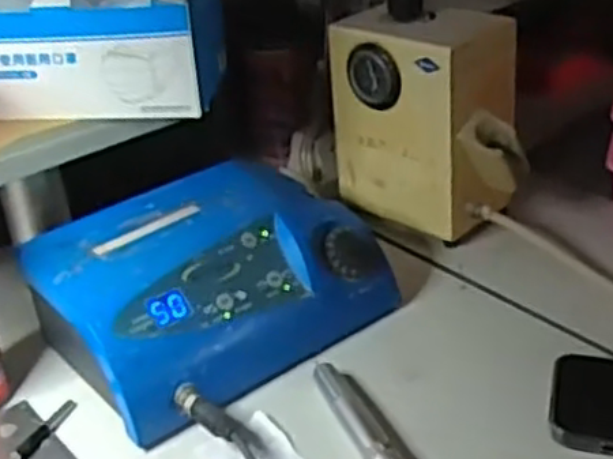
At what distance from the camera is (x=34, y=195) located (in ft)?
2.144

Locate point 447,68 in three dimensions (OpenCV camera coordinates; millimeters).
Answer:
(100, -114, 644)

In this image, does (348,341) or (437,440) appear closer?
(437,440)

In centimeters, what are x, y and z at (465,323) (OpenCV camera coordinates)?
(10.8, 6.4, 62.2)

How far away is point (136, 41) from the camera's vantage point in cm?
59.3

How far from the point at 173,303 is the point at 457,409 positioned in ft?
0.602

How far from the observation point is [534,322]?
0.614 metres

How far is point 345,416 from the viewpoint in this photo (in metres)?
0.529

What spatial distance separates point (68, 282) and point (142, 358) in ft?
0.220

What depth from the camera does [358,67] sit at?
0.693 meters

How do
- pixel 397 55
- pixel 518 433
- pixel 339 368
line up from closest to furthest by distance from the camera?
1. pixel 518 433
2. pixel 339 368
3. pixel 397 55

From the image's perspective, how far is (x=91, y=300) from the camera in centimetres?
53.5

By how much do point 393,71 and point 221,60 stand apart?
0.421 ft

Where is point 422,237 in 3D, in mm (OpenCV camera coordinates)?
(94, 7, 737)

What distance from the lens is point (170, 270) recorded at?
1.860 ft

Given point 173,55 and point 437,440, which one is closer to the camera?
point 437,440

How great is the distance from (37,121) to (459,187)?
12.29 inches

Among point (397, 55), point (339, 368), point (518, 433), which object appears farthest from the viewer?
point (397, 55)

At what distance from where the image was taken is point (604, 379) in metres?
0.549

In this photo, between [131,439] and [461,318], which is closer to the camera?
[131,439]

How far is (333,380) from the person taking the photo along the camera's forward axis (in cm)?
56.6

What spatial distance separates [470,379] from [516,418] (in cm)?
4.3

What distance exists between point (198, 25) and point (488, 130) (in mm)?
229
